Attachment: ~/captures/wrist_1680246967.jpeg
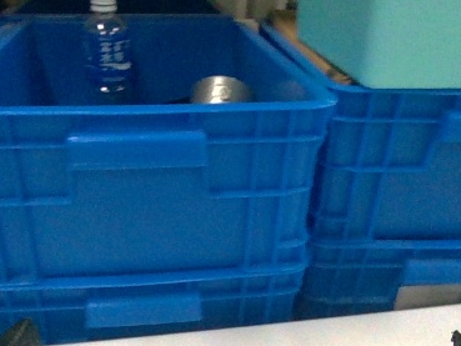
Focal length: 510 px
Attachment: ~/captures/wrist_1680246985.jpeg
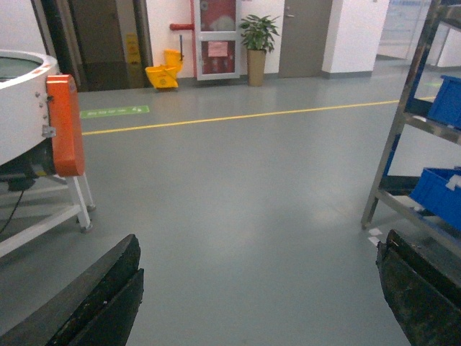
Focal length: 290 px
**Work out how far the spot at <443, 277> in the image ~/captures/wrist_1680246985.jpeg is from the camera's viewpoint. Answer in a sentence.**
From the lens, the spot at <443, 277> in the image ~/captures/wrist_1680246985.jpeg is about 74 millimetres away.

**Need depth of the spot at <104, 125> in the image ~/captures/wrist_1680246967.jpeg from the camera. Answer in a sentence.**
The spot at <104, 125> in the image ~/captures/wrist_1680246967.jpeg has a depth from the camera of 373 millimetres.

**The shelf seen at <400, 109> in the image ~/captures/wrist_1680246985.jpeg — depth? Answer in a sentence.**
The camera depth at the shelf seen at <400, 109> in the image ~/captures/wrist_1680246985.jpeg is 1300 millimetres.

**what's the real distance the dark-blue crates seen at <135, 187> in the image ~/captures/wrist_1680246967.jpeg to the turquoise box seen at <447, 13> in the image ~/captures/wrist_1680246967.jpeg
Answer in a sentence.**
Taking depth into account, the dark-blue crates seen at <135, 187> in the image ~/captures/wrist_1680246967.jpeg and the turquoise box seen at <447, 13> in the image ~/captures/wrist_1680246967.jpeg are 283 millimetres apart.

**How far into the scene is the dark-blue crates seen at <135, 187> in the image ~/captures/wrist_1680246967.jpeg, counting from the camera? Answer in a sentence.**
The dark-blue crates seen at <135, 187> in the image ~/captures/wrist_1680246967.jpeg lies at roughly 402 millimetres from the camera.

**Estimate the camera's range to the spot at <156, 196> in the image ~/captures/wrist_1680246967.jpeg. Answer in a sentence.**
From the look of it, the spot at <156, 196> in the image ~/captures/wrist_1680246967.jpeg is 409 millimetres from the camera.

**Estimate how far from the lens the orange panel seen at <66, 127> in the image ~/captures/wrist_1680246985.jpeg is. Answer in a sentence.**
From the look of it, the orange panel seen at <66, 127> in the image ~/captures/wrist_1680246985.jpeg is 1211 millimetres from the camera.

